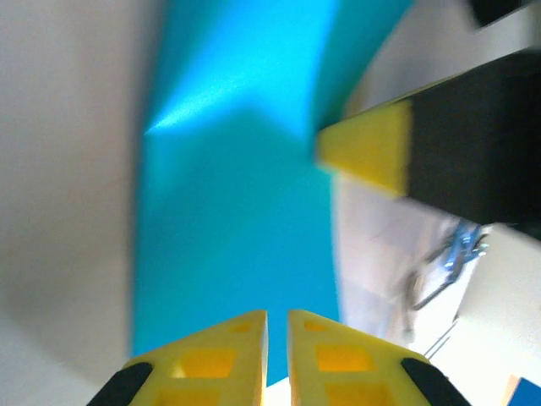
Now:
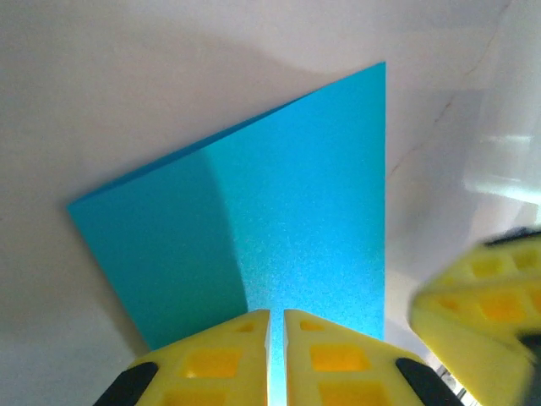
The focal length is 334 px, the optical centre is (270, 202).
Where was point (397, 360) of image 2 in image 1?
on the gripper
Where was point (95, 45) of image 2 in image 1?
out of view
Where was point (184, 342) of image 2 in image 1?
on the gripper
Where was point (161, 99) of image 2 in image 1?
out of view
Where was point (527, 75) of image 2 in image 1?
out of view
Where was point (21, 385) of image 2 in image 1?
out of view
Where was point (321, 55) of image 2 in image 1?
out of view
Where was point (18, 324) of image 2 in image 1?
out of view
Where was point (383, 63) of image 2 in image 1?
out of view
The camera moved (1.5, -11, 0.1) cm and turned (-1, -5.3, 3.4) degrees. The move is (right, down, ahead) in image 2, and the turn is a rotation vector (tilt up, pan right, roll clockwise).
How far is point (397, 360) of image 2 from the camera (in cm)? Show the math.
In image 1: it moves with the camera, so can't triangulate
Depth by eye ≈ 6.2 cm
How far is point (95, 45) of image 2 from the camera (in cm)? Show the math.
In image 1: out of view, so can't triangulate
Depth by eye ≈ 5.3 cm
